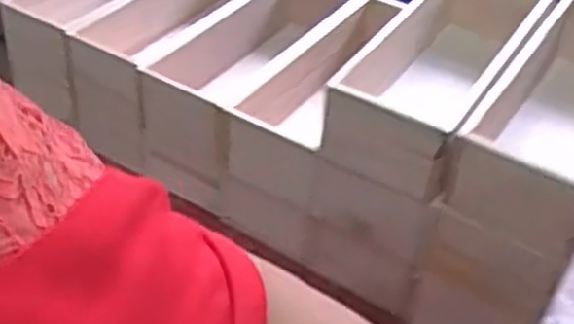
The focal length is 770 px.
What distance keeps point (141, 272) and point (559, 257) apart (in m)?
0.564

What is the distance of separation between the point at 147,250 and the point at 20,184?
0.058 m

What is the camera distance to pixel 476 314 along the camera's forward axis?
803mm

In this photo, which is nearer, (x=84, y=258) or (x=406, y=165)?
(x=84, y=258)

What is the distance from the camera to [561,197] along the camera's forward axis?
0.676 m

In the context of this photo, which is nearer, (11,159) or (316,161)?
(11,159)

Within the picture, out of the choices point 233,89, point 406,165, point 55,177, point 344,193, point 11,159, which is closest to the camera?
point 11,159

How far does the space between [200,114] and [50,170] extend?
0.682 meters

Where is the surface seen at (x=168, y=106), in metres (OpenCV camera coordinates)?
(-0.137, -0.064, 0.885)

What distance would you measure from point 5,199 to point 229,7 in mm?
908

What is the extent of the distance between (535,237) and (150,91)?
1.471 ft

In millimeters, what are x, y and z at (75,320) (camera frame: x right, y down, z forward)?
(-53, 40, 194)

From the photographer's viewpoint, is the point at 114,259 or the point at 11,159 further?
the point at 114,259

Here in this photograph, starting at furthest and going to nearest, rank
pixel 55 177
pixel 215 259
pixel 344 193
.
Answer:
pixel 344 193, pixel 215 259, pixel 55 177

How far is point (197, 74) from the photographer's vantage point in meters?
1.007

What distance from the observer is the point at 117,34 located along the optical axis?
104.2 centimetres

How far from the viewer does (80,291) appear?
0.196 metres

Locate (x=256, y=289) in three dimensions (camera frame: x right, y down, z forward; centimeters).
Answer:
(-1.1, 4.6, 28.0)

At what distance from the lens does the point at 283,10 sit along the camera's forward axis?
114.0cm

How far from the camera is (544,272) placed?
725mm

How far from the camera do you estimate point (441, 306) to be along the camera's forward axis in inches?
32.43

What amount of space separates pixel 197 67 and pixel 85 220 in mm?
815

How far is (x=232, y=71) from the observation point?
1.074 m
